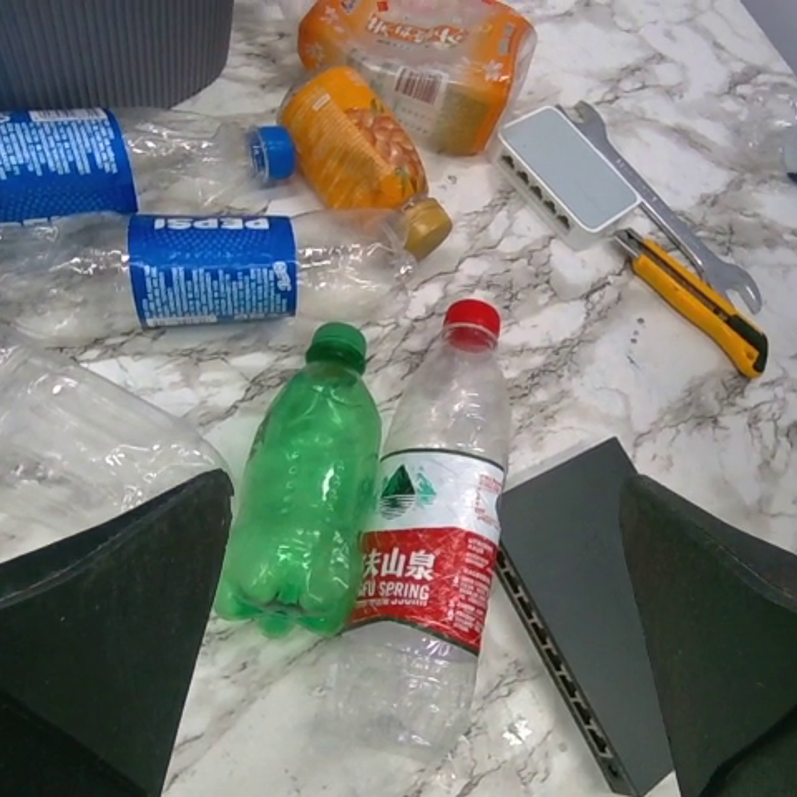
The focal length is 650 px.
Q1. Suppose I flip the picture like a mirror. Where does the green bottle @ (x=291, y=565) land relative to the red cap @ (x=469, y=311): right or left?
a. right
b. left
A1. a

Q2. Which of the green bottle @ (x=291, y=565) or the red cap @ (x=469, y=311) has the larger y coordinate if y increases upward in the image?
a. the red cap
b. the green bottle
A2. a

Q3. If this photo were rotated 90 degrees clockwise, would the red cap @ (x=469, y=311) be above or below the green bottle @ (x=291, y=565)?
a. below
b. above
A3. a

